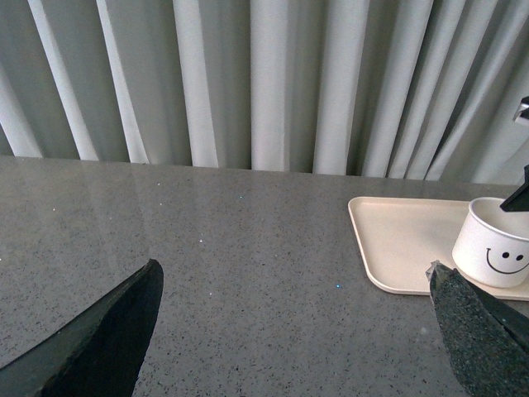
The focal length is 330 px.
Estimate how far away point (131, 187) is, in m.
0.631
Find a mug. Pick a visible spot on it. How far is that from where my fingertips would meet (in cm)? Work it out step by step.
Where the fingertips would meet: at (292, 272), depth ≈ 10.2 cm
Mug: at (493, 251), depth ≈ 38.0 cm
Forward = object depth − fingertip depth = 38.0 − 10.2 = 27.8 cm
Right of the fingertips ≈ 25.9 cm
Down from the fingertips ≈ 3.5 cm
Distance = √(forward² + right² + down²) = √(27.8² + 25.9² + 3.5²) = 38.2 cm
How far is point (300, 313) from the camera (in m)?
0.378
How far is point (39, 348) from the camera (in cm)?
6.4
